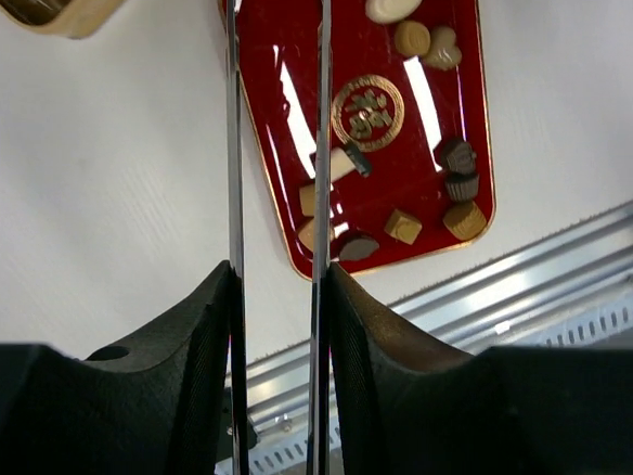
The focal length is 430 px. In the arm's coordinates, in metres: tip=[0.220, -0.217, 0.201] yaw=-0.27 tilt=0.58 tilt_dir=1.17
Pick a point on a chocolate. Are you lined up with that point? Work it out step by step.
Chocolate: at (462, 185)
Going straight down, the gripper lands at: (260, 173)
Error right in the picture ~ 0.152 m
Error up in the picture ~ -0.009 m
Picture right, in the arm's axes = (cos(yaw), sin(yaw)) = (cos(-0.27), sin(-0.27)) = (0.964, -0.267)
Picture up, in the arm's axes = (-sin(yaw), cos(yaw)) = (0.267, 0.964)
Move = error right * picture right + error up * picture up = 0.152 * (0.964, -0.267) + (-0.009) * (0.267, 0.964) = (0.144, -0.049) m
New position = tip + move = (0.220, -0.217) + (0.144, -0.049) = (0.364, -0.266) m
Distance to move = sqrt(0.144**2 + (-0.049)**2) = 0.152 m
Lined up (within 0.02 m)? 0.152 >= 0.02, so no
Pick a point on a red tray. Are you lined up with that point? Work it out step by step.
Red tray: at (279, 16)
Going straight down, the gripper lands at: (260, 173)
Error right in the picture ~ 0.014 m
Error up in the picture ~ 0.109 m
Picture right, in the arm's axes = (cos(yaw), sin(yaw)) = (cos(-0.27), sin(-0.27)) = (0.964, -0.267)
Picture up, in the arm's axes = (-sin(yaw), cos(yaw)) = (0.267, 0.964)
Move = error right * picture right + error up * picture up = 0.014 * (0.964, -0.267) + 0.109 * (0.267, 0.964) = (0.043, 0.101) m
New position = tip + move = (0.220, -0.217) + (0.043, 0.101) = (0.263, -0.116) m
Distance to move = sqrt(0.043**2 + 0.101**2) = 0.110 m
Lined up (within 0.02 m)? 0.110 >= 0.02, so no
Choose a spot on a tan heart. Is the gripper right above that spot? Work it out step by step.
Tan heart: at (444, 55)
Going straight down, the gripper lands at: (260, 173)
Error right in the picture ~ 0.129 m
Error up in the picture ~ 0.085 m
Picture right, in the arm's axes = (cos(yaw), sin(yaw)) = (cos(-0.27), sin(-0.27)) = (0.964, -0.267)
Picture up, in the arm's axes = (-sin(yaw), cos(yaw)) = (0.267, 0.964)
Move = error right * picture right + error up * picture up = 0.129 * (0.964, -0.267) + 0.085 * (0.267, 0.964) = (0.147, 0.047) m
New position = tip + move = (0.220, -0.217) + (0.147, 0.047) = (0.367, -0.170) m
Distance to move = sqrt(0.147**2 + 0.047**2) = 0.154 m
Lined up (within 0.02 m)? 0.154 >= 0.02, so no
